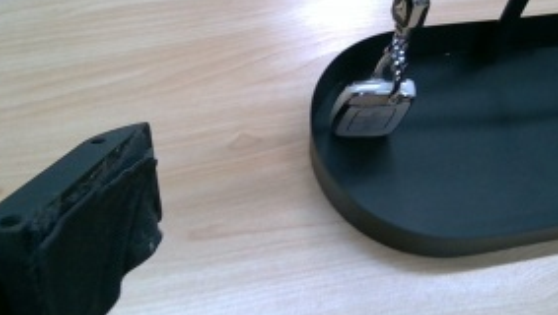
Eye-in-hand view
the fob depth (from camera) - 0.22 m
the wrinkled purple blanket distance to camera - can't see any wrinkled purple blanket
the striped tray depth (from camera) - not in this picture
